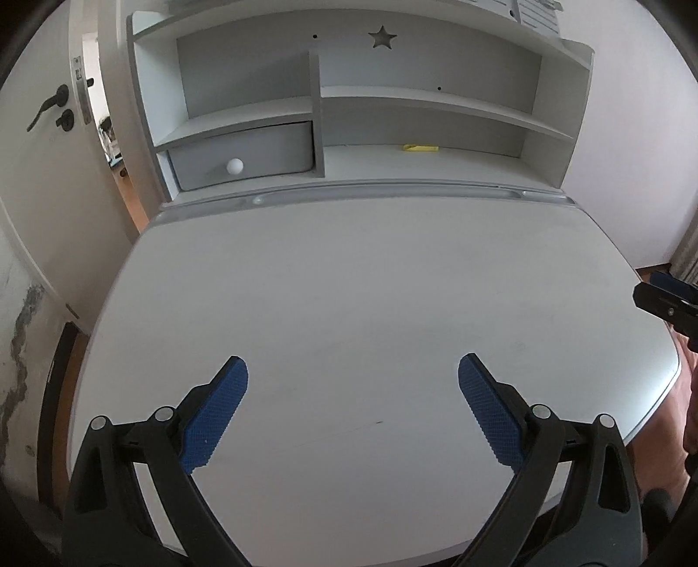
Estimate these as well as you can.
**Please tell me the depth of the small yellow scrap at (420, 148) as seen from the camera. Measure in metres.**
0.456

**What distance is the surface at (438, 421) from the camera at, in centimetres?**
15.8

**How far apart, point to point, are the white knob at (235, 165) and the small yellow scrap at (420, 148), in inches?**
13.2

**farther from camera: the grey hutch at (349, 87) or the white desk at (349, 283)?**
grey hutch

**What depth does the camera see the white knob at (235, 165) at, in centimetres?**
33.5

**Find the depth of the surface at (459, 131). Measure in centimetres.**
45.8

